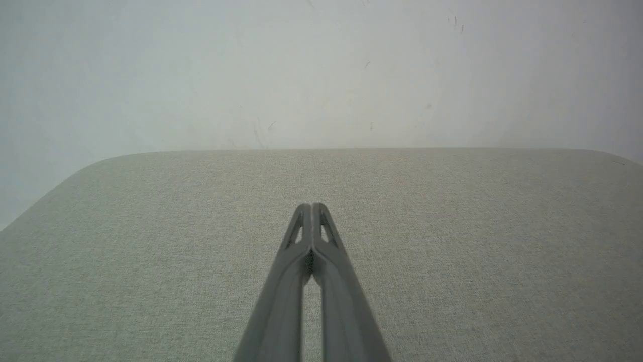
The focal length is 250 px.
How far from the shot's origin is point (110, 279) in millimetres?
214

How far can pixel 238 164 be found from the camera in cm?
37.8

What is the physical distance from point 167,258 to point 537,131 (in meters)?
0.82

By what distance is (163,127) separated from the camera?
21.72 inches

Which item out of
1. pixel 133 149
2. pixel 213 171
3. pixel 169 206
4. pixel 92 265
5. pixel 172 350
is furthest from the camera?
pixel 133 149

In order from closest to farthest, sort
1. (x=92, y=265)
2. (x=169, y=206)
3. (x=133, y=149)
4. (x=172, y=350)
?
(x=172, y=350) < (x=92, y=265) < (x=169, y=206) < (x=133, y=149)

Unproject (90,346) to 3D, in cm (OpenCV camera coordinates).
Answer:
(-16.5, 12.4, 16.7)

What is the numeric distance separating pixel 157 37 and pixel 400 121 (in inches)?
20.74

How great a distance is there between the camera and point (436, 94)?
550mm

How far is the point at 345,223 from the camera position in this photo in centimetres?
25.9

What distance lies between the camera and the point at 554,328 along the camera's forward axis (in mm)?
170

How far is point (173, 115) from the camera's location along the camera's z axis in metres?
0.54

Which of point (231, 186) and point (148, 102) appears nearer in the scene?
point (231, 186)

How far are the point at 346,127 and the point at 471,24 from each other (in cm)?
32.0

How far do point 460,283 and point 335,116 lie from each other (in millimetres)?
431

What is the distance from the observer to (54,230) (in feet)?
0.88

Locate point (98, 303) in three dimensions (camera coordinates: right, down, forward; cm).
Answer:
(-18.2, 10.6, 19.5)

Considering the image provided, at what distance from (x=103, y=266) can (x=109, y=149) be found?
47.3 centimetres

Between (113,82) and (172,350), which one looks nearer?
(172,350)

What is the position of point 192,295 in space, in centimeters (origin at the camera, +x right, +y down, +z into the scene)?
(-10.3, 9.9, 19.9)

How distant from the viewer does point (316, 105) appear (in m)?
0.55

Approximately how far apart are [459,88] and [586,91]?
13.38 inches
